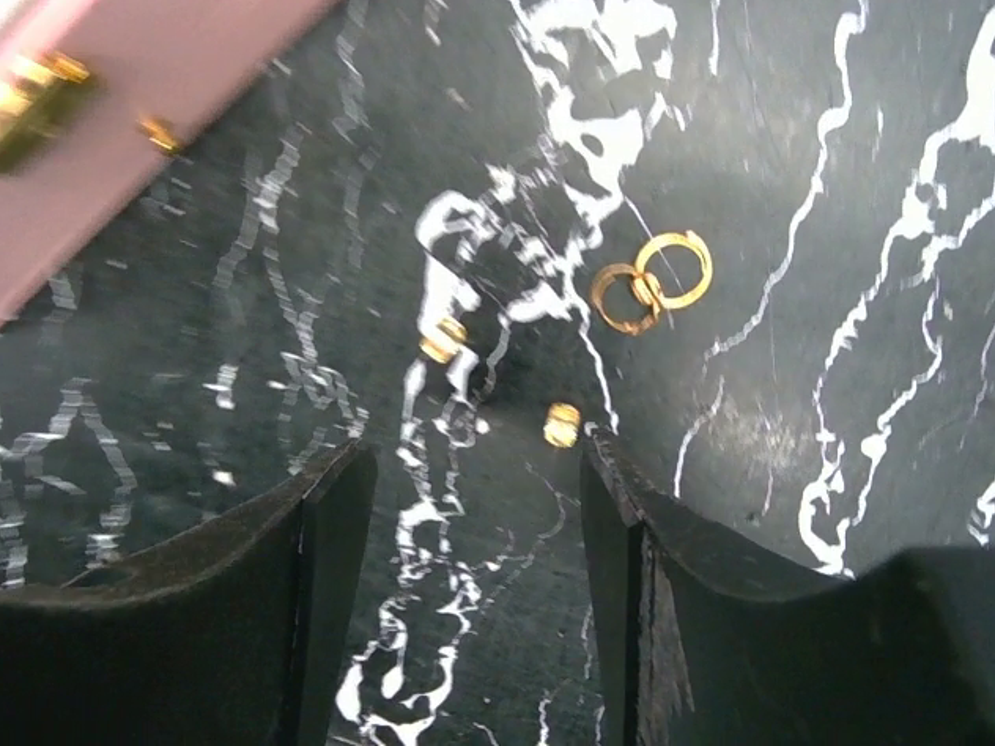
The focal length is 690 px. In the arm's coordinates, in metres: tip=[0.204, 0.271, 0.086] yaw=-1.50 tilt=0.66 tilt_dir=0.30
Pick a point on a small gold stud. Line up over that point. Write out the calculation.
Small gold stud: pixel (564, 416)
Going straight down, the gripper lands at: (520, 377)
Offset right in the picture ≈ 0.014 m
Offset up in the picture ≈ -0.012 m
Picture right, in the arm's axes = (cos(yaw), sin(yaw)) = (cos(-1.50), sin(-1.50)) = (0.071, -0.997)
Picture up, in the arm's axes = (-sin(yaw), cos(yaw)) = (0.997, 0.071)
Move = offset right × picture right + offset up × picture up = 0.014 × (0.071, -0.997) + (-0.012) × (0.997, 0.071) = (-0.011, -0.015) m
New position = tip + move = (0.204, 0.271) + (-0.011, -0.015) = (0.193, 0.256) m
Distance to move = √((-0.011)² + (-0.015)²) = 0.019 m
Lined up before the move (within 0.02 m)? 0.019 < 0.02, so yes
